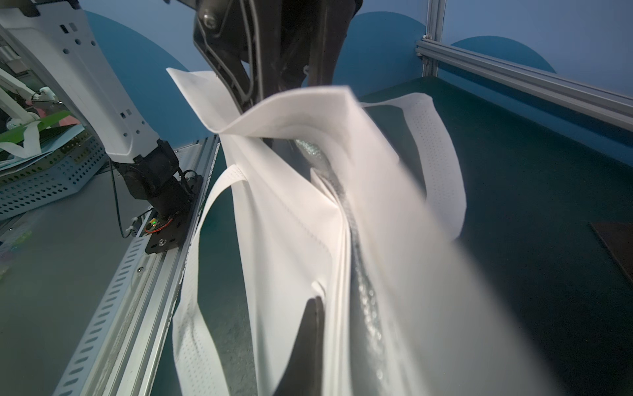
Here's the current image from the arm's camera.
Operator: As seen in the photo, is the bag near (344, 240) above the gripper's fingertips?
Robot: Yes.
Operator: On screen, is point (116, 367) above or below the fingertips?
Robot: In the 2D image, point (116, 367) is below the fingertips.
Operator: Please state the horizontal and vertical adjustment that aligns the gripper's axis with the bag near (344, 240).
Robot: It's 0.3 inches to the right and 1.1 inches up.
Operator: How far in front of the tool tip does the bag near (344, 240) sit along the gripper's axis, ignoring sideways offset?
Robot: The bag near (344, 240) is 0.5 inches ahead.
